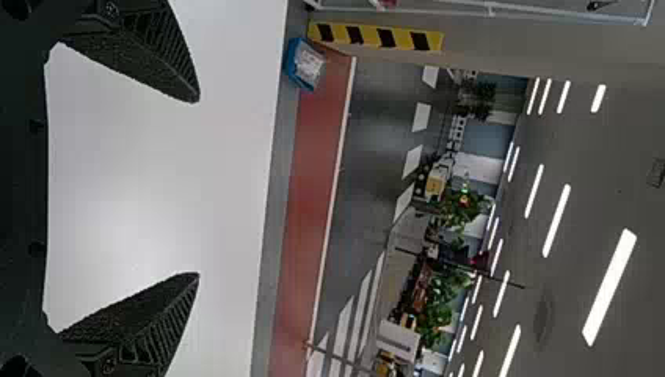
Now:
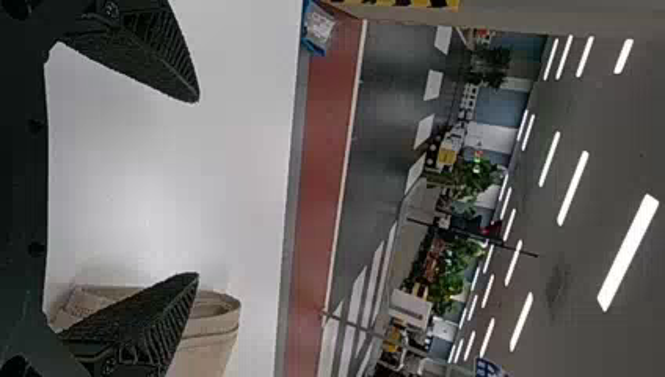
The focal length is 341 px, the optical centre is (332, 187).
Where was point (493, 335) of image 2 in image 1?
[482, 367]
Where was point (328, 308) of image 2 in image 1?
[313, 340]
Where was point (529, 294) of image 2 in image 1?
[517, 326]
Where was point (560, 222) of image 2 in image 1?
[546, 253]
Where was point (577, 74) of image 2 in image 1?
[558, 111]
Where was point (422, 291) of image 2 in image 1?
[411, 322]
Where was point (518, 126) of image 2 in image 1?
[504, 157]
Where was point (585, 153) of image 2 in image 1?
[567, 186]
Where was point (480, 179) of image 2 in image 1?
[468, 209]
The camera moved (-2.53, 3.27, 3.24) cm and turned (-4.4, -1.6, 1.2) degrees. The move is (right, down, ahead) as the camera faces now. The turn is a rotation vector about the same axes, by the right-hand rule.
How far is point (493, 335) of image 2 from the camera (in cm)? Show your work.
Match in image 1: (482, 367)
Lens distortion: small
Corrected for the turn = (482, 367) rotated by (4.4, 1.6, -1.2) degrees = (491, 334)
Disparity in x = 491 − 493 = -2 px, too small to triangulate
Depth ≈ 810.1 cm
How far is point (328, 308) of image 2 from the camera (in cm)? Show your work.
Match in image 1: (313, 340)
Lens distortion: small
Corrected for the turn = (313, 340) rotated by (4.4, 1.6, -1.2) degrees = (326, 310)
Disparity in x = 326 − 328 = -2 px, too small to triangulate
Depth ≈ 389.1 cm
